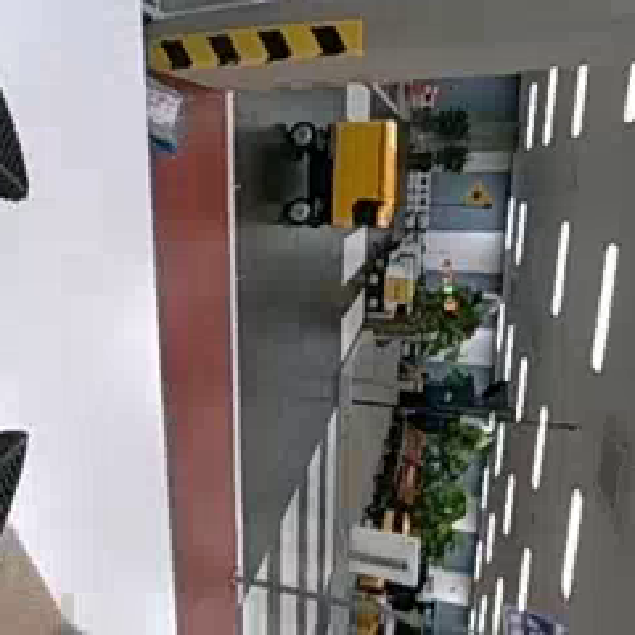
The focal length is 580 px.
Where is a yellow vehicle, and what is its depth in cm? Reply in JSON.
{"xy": [347, 152], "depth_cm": 392.8}
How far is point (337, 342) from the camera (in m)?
6.592
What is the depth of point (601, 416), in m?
5.681
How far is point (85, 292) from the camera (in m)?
0.500
